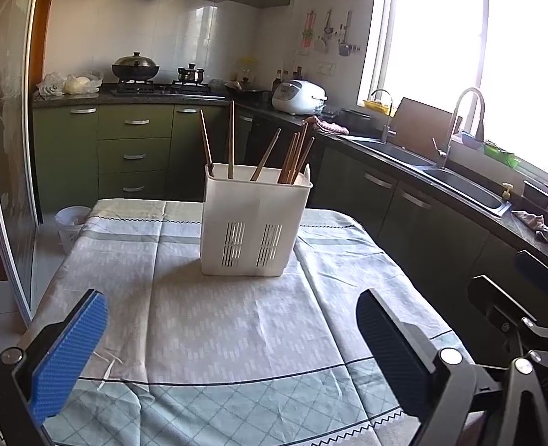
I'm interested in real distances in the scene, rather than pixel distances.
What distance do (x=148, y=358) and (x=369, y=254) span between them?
455 millimetres

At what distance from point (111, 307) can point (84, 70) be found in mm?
2047

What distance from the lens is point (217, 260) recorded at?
16.96 inches

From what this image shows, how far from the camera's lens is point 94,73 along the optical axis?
1558mm

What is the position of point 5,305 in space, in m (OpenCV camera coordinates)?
(-1.173, 0.397, 0.913)

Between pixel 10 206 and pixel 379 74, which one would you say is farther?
pixel 379 74

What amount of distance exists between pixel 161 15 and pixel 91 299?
2.373 meters

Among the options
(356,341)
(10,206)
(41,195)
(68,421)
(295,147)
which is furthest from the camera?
(41,195)

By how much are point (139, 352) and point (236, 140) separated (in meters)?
1.715

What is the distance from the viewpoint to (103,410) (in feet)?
0.705

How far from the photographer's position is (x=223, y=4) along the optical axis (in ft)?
6.409

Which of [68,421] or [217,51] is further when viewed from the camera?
[217,51]

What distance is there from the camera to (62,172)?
1440 millimetres

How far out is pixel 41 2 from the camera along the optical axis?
104.2cm

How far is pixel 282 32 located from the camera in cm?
204.8

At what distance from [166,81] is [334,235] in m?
2.001

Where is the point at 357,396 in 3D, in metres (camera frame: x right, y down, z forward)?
(0.103, 0.200, 0.301)

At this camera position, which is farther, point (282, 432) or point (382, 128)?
point (382, 128)

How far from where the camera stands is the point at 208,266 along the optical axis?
0.434 m

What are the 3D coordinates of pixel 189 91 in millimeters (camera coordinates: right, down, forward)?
(-543, -876, 1824)

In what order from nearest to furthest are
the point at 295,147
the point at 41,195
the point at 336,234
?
the point at 295,147 → the point at 336,234 → the point at 41,195

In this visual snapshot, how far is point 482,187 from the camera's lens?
3.748ft

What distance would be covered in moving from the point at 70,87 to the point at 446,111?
6.957 feet
